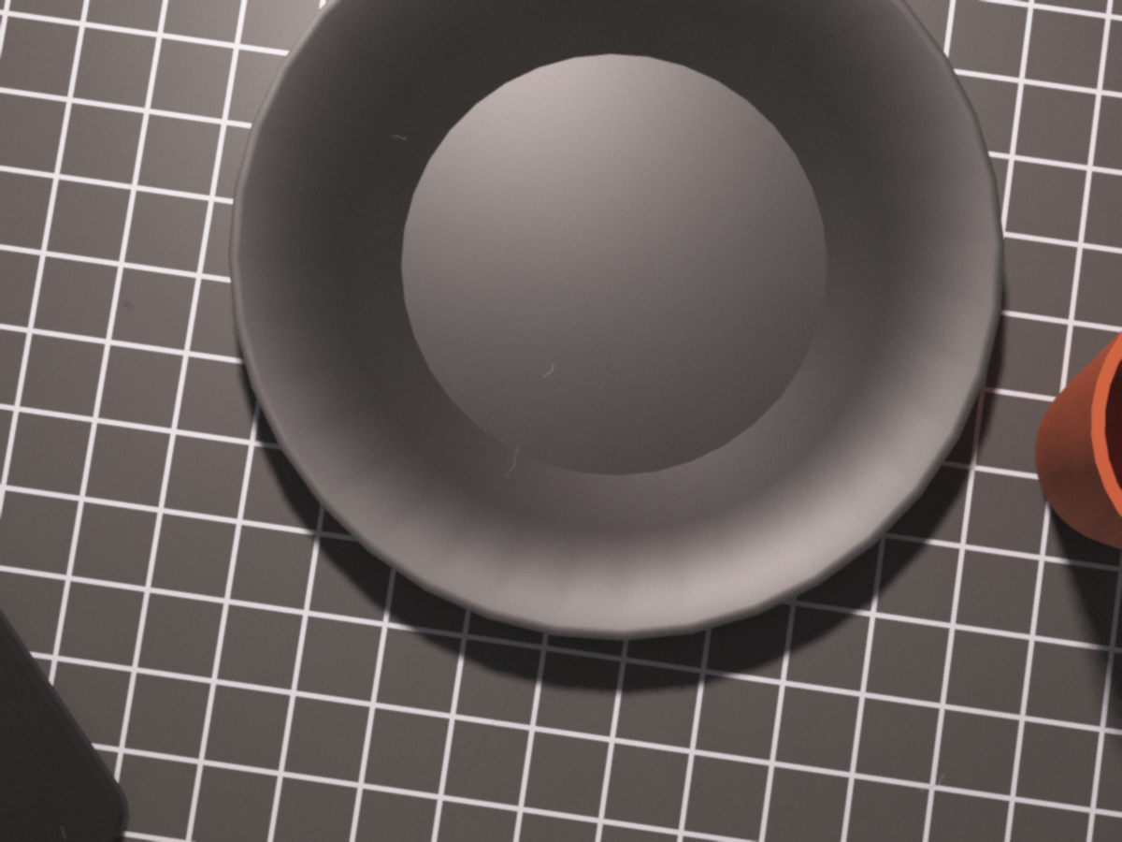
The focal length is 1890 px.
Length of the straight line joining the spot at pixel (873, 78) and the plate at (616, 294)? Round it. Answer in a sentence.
The straight-line distance between the spot at pixel (873, 78) and the plate at (616, 294) is 0.09m.
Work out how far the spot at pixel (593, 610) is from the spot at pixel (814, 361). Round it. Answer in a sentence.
As the crow flies, the spot at pixel (593, 610) to the spot at pixel (814, 361) is 0.09m.
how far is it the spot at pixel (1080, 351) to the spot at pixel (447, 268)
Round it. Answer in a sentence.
Measured point to point, the spot at pixel (1080, 351) and the spot at pixel (447, 268) are 0.17m apart.
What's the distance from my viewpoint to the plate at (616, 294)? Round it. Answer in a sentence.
From the look of it, the plate at (616, 294) is 0.51m from the camera.
